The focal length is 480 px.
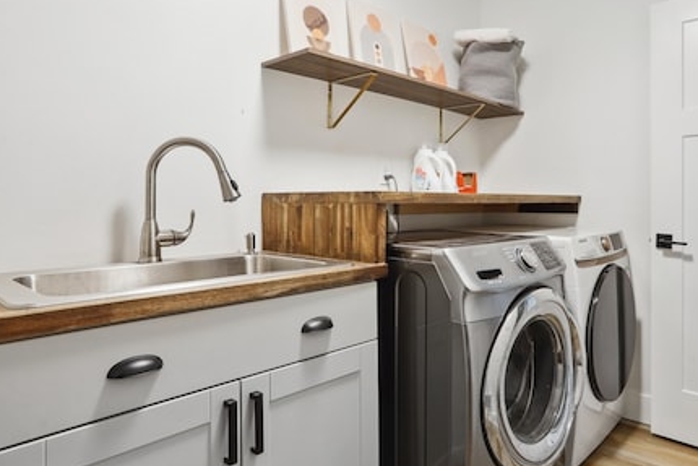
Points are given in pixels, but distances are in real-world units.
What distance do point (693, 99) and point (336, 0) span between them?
1.69 m

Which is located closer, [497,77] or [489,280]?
[489,280]

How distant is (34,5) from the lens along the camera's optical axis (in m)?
1.42

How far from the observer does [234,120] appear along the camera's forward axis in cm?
185

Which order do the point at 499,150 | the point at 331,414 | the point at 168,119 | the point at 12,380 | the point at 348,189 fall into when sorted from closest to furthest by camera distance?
the point at 12,380 < the point at 331,414 < the point at 168,119 < the point at 348,189 < the point at 499,150

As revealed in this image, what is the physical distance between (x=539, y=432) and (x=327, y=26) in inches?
70.4

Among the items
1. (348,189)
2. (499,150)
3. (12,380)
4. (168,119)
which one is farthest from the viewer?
(499,150)

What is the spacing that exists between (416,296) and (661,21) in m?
1.87

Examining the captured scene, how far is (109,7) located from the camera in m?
1.55

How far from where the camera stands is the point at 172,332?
1.10 m

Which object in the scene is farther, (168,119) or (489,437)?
(168,119)

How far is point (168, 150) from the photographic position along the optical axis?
1.56 m

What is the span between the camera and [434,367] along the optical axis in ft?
4.79

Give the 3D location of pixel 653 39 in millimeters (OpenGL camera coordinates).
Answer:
(1480, 940, -2156)

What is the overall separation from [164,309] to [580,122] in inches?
93.2

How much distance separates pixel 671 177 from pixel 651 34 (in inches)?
27.9

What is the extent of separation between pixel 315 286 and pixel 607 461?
164 centimetres

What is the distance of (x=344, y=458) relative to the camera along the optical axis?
4.71 feet

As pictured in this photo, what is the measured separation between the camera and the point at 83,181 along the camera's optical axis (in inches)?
60.5

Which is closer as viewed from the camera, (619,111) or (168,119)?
(168,119)

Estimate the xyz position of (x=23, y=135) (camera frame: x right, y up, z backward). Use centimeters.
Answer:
(-90, 28, -143)

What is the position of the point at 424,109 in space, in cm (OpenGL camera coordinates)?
(43, 69, -261)

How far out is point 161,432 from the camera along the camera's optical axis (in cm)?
110
